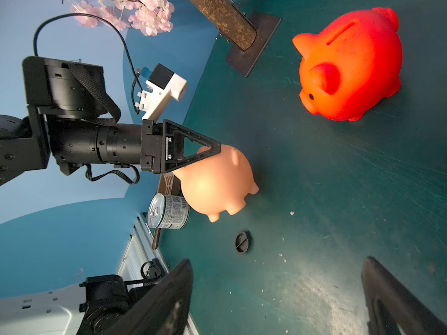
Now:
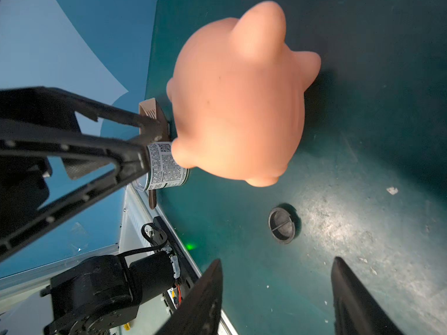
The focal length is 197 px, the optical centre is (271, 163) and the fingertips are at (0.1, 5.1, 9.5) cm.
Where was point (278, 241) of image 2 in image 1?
[239, 254]
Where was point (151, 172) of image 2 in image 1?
[164, 213]
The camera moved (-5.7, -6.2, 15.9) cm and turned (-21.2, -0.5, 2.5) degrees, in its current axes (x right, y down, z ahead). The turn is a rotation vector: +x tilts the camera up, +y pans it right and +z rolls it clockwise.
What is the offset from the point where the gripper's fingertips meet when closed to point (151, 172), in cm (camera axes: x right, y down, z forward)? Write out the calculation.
Match in image 1: (164, 213)
Lens distortion: small, but non-square pixels can throw off triangulation
Depth ≈ 29.1 cm
Right of the camera = (x - centre x) × depth / focal length = (151 - 271) × 29.1 / 197 = -17.7 cm
Down from the camera = (y - centre y) × depth / focal length = (172 - 163) × 29.1 / 197 = 1.3 cm
Offset = (right, down, depth) - fingertips = (-17.7, 1.3, 29.1) - (0.1, 5.1, 9.5) = (-17.8, -3.8, 19.6) cm
Is that point where the fingertips would close? no
